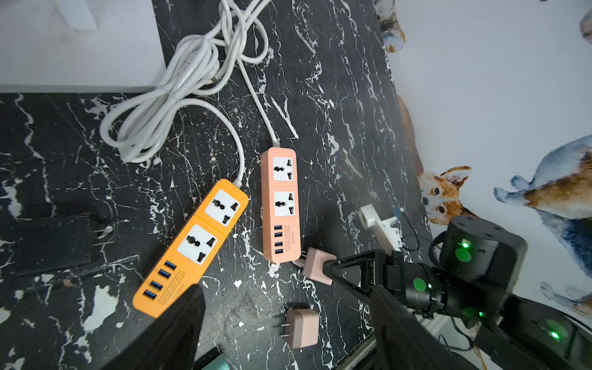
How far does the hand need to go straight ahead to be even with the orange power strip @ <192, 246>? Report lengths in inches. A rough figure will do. ~5 in
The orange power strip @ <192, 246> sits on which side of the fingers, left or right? Left
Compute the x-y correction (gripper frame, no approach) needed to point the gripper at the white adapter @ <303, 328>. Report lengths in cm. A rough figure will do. Right by 2 cm; down by 22 cm
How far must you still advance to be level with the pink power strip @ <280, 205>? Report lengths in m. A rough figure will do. ~0.19 m
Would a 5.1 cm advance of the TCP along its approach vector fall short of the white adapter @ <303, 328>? Yep
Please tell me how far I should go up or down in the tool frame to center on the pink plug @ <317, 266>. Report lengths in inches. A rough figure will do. Down by 6 in
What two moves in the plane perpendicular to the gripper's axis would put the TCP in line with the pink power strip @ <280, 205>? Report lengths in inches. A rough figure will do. Left by 1 in; down by 3 in
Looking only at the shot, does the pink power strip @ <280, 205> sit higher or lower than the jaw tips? Higher
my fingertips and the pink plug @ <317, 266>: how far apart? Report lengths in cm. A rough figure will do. ~23 cm
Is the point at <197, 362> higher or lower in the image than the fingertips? Lower
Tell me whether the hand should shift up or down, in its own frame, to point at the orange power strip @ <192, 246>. Down
